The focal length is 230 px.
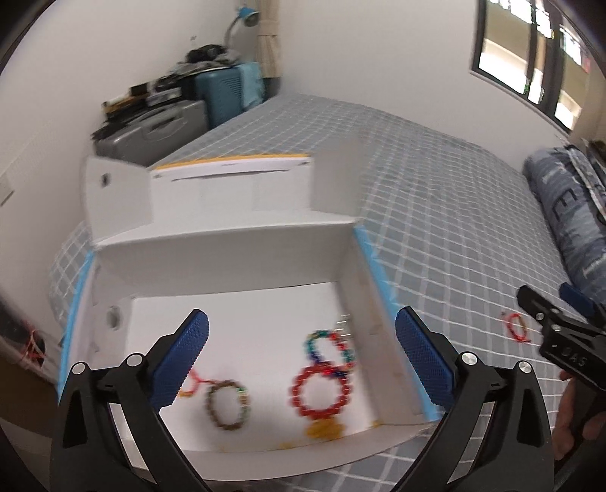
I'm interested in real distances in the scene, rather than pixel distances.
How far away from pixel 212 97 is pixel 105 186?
0.773m

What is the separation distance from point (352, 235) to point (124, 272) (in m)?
0.306

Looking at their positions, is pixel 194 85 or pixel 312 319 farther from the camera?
pixel 194 85

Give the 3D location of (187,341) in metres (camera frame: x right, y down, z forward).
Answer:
(-0.050, 0.041, 0.087)

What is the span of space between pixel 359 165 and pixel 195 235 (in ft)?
0.666

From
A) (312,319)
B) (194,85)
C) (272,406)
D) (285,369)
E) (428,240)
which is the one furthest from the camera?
(194,85)

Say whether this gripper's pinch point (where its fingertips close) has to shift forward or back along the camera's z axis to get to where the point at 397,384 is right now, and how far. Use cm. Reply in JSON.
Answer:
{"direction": "forward", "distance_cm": 5.3}

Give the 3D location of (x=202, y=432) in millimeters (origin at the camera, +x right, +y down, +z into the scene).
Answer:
(-115, 213, 188)

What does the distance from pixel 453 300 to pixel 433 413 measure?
0.863ft

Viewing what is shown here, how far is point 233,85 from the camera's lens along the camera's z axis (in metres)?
0.826

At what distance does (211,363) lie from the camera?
0.821ft

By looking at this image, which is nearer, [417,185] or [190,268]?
[190,268]

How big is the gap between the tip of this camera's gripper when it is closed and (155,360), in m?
0.084

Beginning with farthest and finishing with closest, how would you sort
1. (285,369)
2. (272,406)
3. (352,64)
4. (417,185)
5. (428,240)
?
(352,64) → (417,185) → (428,240) → (285,369) → (272,406)

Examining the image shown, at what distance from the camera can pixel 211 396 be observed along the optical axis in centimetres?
22.1

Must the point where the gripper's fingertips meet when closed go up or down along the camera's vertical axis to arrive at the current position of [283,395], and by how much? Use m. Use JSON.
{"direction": "down", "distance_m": 0.137}

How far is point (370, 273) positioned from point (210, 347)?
0.217 meters

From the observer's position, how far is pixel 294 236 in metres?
0.264

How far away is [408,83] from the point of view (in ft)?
2.685

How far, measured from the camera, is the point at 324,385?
245 mm

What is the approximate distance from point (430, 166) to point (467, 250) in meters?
0.427

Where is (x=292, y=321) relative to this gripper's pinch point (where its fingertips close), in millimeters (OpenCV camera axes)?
(-11, 64, 171)

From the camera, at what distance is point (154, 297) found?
11.70 inches

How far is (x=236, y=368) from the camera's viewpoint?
0.251 meters

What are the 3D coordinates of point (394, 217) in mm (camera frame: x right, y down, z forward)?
(210, -71, 493)

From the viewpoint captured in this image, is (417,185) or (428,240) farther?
(417,185)

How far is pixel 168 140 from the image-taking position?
685 millimetres
